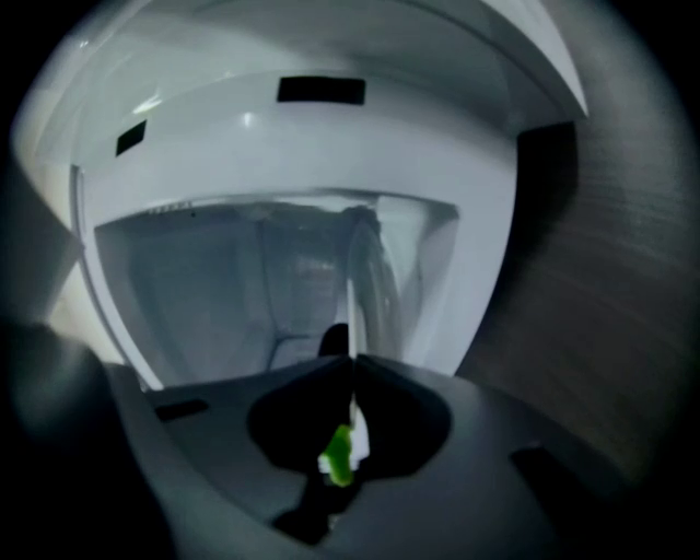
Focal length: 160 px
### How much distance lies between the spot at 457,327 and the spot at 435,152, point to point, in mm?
roughly 79 millimetres

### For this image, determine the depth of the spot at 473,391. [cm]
5.0 centimetres.

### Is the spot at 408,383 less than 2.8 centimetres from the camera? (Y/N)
N.

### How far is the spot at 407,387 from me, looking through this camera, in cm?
I'd say 6.1 centimetres.

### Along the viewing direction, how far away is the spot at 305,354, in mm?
It's roughly 328 millimetres from the lens.

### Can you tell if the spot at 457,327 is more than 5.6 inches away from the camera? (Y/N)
N.

